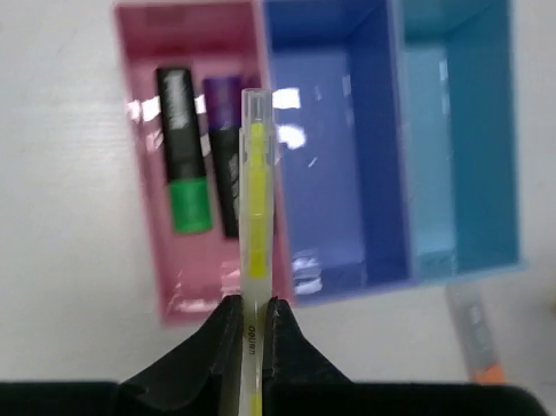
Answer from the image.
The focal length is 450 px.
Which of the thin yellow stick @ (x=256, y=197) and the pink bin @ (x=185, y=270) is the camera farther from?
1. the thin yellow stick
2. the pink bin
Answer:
2
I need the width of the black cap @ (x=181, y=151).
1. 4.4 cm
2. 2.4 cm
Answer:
2
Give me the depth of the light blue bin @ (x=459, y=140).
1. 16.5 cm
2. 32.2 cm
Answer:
2
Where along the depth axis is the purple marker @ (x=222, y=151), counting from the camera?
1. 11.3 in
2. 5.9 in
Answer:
1
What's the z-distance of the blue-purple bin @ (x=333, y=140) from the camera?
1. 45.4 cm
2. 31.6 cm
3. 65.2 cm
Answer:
2
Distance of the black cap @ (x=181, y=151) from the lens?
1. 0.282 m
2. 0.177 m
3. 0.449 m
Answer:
1
